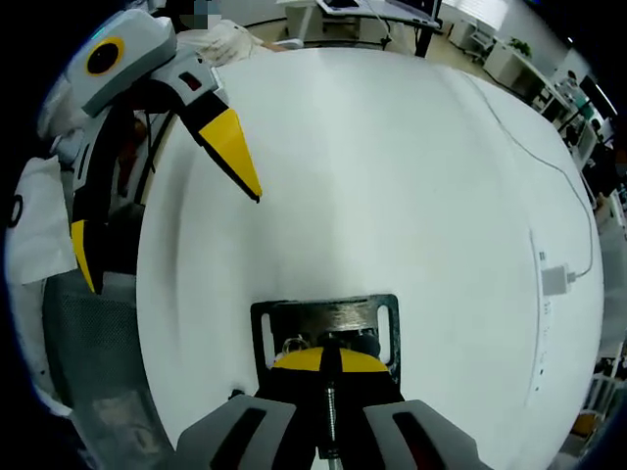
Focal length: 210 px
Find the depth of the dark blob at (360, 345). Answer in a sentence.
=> The dark blob at (360, 345) sits about 121 mm away.
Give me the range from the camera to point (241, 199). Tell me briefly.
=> Maybe 211 mm.
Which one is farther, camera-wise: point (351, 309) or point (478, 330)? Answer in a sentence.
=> Point (478, 330) is the more distant one.
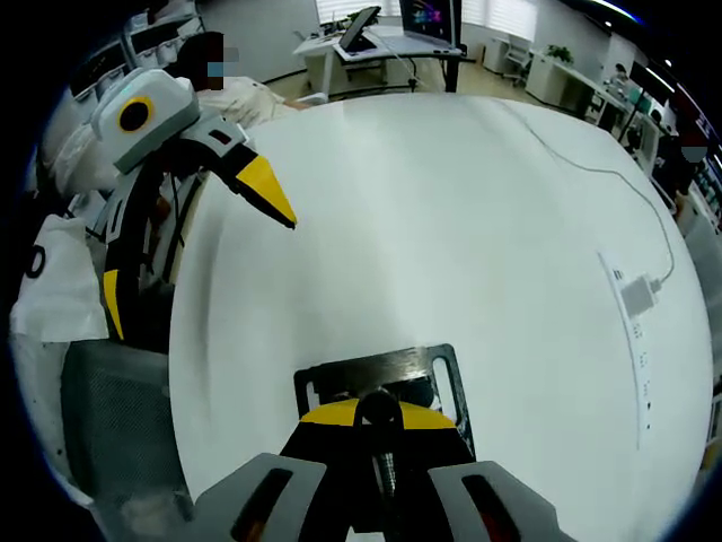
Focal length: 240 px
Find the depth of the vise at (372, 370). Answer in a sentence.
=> The vise at (372, 370) sits about 150 mm away.
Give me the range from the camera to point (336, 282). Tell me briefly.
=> Maybe 225 mm.
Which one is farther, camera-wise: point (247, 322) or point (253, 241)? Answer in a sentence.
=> Point (253, 241) is the more distant one.
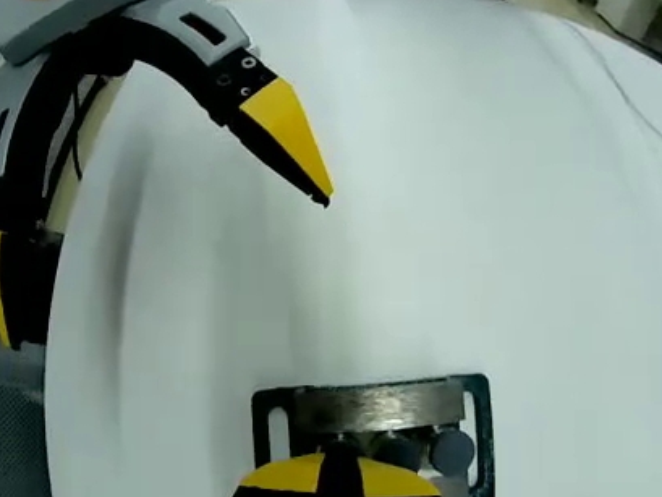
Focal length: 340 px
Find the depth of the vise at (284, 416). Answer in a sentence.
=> The vise at (284, 416) sits about 174 mm away.
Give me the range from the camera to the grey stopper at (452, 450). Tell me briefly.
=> Maybe 110 mm.
